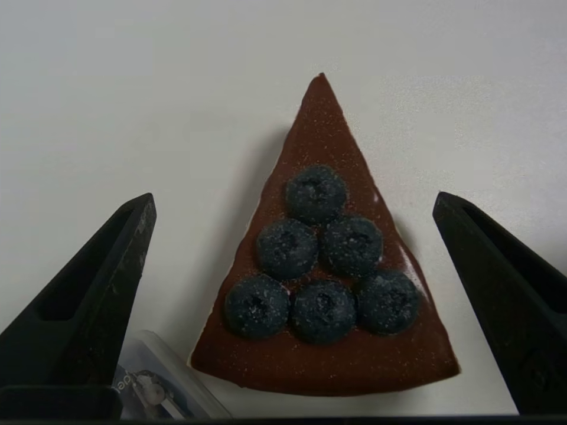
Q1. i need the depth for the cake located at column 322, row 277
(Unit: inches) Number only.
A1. 3.9

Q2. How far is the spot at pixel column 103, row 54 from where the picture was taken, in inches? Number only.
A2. 6.4

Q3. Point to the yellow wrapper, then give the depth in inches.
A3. Yellow wrapper not found.

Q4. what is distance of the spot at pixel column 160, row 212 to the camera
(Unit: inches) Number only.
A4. 5.8

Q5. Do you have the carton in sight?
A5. No.

